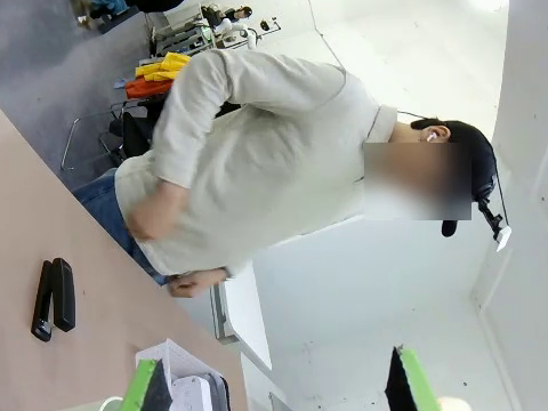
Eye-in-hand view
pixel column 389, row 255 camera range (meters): 2.87
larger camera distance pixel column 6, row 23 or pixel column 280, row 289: pixel column 280, row 289
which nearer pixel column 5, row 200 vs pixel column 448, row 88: pixel column 5, row 200
